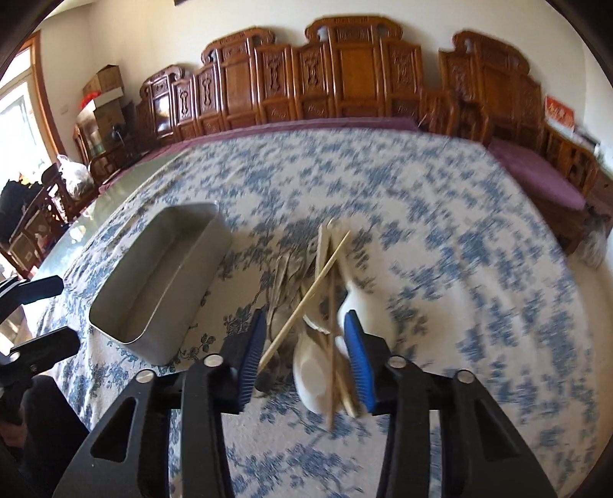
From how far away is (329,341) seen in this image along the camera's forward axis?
0.640 ft

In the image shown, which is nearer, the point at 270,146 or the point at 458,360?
the point at 458,360

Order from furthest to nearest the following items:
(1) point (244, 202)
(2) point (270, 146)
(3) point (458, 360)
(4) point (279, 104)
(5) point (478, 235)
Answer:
(4) point (279, 104) > (2) point (270, 146) > (1) point (244, 202) > (5) point (478, 235) > (3) point (458, 360)

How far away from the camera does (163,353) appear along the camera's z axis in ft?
0.600

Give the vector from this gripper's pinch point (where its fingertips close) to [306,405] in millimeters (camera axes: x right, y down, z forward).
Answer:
(0, 78, 29)

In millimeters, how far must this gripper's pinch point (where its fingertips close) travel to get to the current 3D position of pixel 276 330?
89

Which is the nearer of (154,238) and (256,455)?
(256,455)

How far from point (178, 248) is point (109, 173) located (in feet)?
5.535

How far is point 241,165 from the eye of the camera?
1.634ft

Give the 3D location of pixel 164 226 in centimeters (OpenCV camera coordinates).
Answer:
(-21.4, -4.9, 31.1)

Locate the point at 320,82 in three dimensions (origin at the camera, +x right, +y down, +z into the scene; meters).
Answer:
(0.085, -0.938, 1.004)

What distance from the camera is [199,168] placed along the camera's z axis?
54.3 cm

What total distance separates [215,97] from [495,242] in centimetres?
160.6

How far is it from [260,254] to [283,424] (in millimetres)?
193

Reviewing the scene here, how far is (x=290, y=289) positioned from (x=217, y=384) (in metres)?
0.176

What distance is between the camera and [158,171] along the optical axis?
0.612m

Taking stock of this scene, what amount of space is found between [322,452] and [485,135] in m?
0.865

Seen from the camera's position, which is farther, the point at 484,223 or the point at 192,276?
the point at 484,223

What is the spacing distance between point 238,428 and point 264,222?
0.260 meters

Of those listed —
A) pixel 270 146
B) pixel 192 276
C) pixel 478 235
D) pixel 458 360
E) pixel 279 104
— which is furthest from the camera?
pixel 279 104

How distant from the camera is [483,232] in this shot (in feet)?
0.848

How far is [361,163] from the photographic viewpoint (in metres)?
0.425

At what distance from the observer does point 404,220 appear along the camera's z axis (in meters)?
0.295

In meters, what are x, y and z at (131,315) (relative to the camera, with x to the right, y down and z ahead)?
(-0.227, 0.075, 0.241)

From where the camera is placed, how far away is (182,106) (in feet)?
4.089

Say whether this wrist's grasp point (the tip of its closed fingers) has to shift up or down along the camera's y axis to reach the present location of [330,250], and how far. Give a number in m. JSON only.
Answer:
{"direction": "up", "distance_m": 0.046}

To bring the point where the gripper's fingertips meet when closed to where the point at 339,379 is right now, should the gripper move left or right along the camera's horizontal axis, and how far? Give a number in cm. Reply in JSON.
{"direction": "right", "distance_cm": 2.6}
